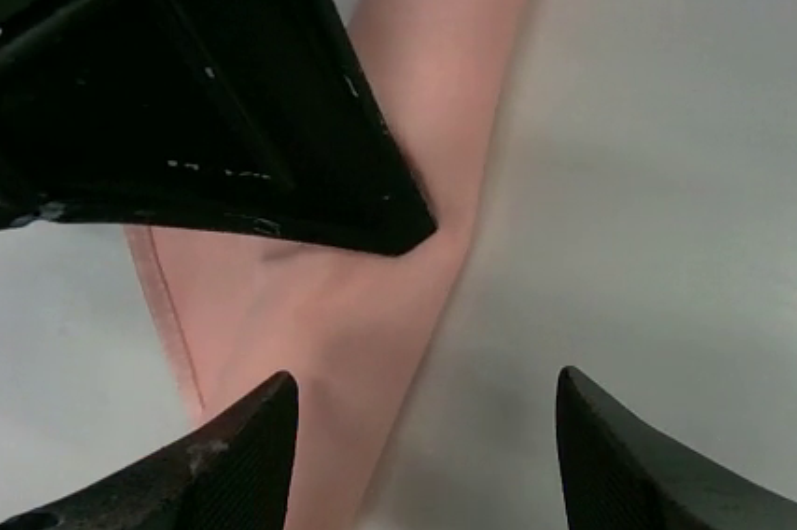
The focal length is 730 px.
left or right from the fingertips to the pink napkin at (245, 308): Left.
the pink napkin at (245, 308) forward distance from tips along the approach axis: 1.8 in.
